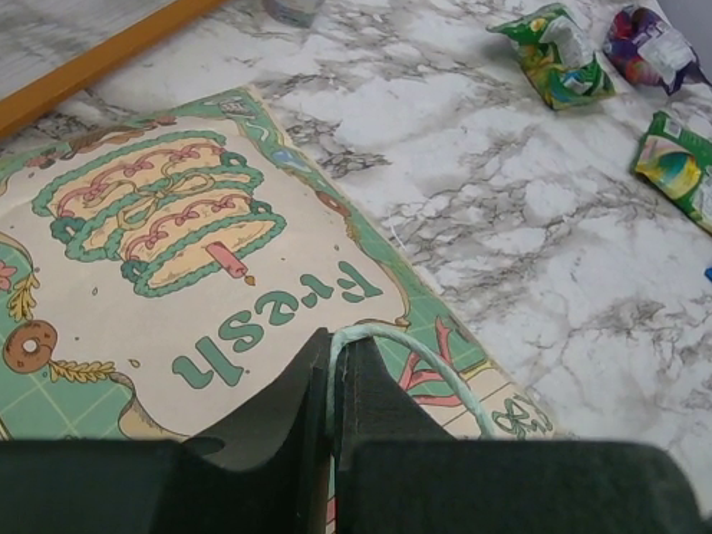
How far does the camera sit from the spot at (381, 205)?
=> Approx. 473 millimetres.
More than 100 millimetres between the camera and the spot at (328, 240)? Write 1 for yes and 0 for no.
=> 1
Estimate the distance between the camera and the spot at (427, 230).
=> Approx. 478 millimetres.
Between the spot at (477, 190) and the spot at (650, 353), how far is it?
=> Approx. 220 millimetres.
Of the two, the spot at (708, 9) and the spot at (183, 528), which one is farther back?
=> The spot at (708, 9).
